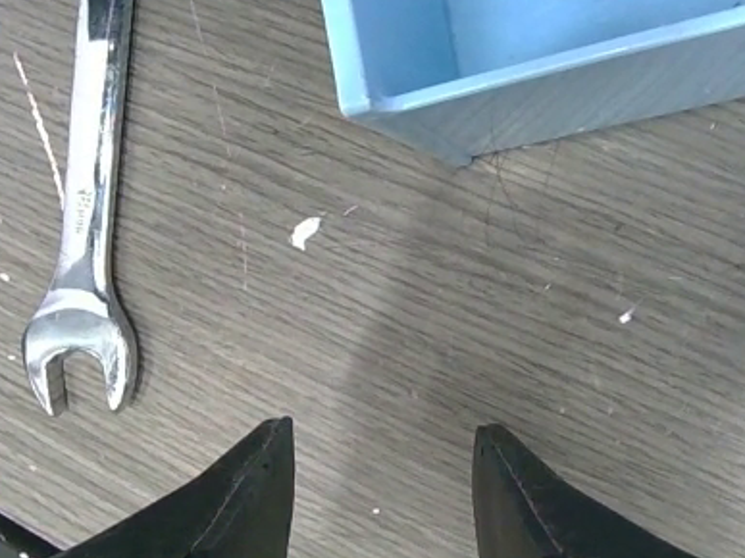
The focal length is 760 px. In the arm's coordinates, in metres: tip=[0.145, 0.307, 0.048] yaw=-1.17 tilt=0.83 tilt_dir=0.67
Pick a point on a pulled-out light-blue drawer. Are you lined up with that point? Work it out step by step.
Pulled-out light-blue drawer: pixel (507, 12)
Spot straight below the gripper: (427, 409)
Offset right in the picture: about 0.020 m
Offset up in the picture: about 0.090 m
Picture right, in the arm's axes = (cos(yaw), sin(yaw)) = (cos(-1.17), sin(-1.17)) = (0.390, -0.921)
Picture up, in the arm's axes = (-sin(yaw), cos(yaw)) = (0.921, 0.390)
Move = offset right * picture right + offset up * picture up = 0.020 * (0.390, -0.921) + 0.090 * (0.921, 0.390) = (0.091, 0.017) m
Goal = tip + move = (0.145, 0.307) + (0.091, 0.017) = (0.236, 0.324) m
Length of the move = sqrt(0.091^2 + 0.017^2) = 0.093 m
Lined up (within 0.02 m)? 0.093 >= 0.02, so no
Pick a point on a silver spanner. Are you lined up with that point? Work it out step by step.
Silver spanner: pixel (79, 320)
Spot straight below the gripper: (427, 409)
Offset right in the picture: about -0.097 m
Offset up in the picture: about 0.020 m
Picture right, in the arm's axes = (cos(yaw), sin(yaw)) = (cos(-1.17), sin(-1.17)) = (0.390, -0.921)
Picture up, in the arm's axes = (-sin(yaw), cos(yaw)) = (0.921, 0.390)
Move = offset right * picture right + offset up * picture up = -0.097 * (0.390, -0.921) + 0.020 * (0.921, 0.390) = (-0.019, 0.097) m
Goal = tip + move = (0.145, 0.307) + (-0.019, 0.097) = (0.126, 0.404) m
Length of the move = sqrt((-0.019)^2 + 0.097^2) = 0.099 m
Lined up (within 0.02 m)? 0.099 >= 0.02, so no
